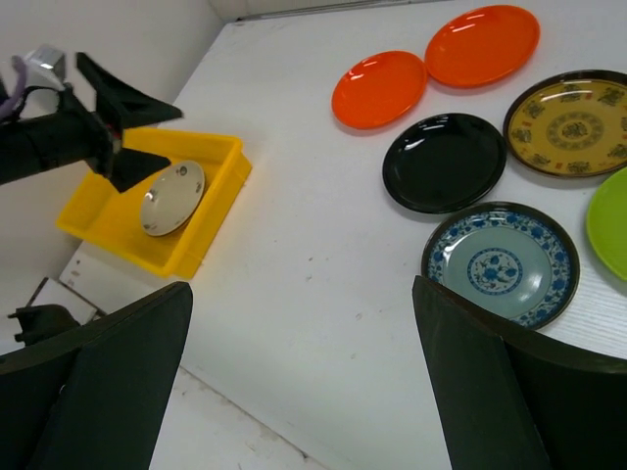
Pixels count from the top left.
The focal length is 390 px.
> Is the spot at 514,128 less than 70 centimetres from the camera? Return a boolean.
true
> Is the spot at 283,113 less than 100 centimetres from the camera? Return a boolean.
true
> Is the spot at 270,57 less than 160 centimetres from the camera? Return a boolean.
true
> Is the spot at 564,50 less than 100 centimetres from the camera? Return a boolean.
true
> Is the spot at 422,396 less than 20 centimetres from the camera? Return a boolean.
false
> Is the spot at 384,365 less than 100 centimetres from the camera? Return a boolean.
true
